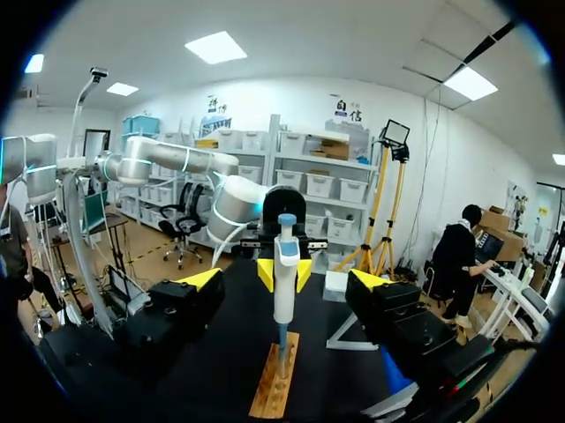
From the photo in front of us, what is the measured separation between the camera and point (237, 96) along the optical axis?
244.3cm

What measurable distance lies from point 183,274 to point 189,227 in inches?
21.27

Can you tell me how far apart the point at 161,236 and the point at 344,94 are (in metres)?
3.479

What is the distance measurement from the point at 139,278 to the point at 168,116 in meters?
2.957

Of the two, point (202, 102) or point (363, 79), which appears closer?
point (363, 79)

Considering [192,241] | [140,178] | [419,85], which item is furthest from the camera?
[192,241]

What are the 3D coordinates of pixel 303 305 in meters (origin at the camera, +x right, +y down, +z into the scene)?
(0.063, 0.368, 0.616)

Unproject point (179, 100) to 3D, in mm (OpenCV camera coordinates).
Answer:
(-2015, -2007, 2679)

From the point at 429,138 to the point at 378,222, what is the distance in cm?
147.2

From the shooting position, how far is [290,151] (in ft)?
6.343

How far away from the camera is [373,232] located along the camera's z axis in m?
2.307

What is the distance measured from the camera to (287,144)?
6.286ft

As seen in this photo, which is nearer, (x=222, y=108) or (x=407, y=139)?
(x=407, y=139)

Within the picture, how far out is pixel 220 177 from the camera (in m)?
0.733

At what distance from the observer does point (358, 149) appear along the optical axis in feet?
7.267

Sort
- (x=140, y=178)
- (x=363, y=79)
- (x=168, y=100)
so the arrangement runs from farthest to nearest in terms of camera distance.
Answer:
(x=168, y=100) > (x=363, y=79) > (x=140, y=178)

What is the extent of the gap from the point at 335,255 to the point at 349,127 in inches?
64.57

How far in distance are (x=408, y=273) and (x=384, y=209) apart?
1.042 metres

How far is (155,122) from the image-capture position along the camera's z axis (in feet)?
8.861

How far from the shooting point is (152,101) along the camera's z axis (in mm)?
2846

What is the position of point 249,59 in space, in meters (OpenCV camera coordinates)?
(-0.480, -1.914, 1.840)

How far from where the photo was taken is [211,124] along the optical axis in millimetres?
2596

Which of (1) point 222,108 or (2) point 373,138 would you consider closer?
(2) point 373,138
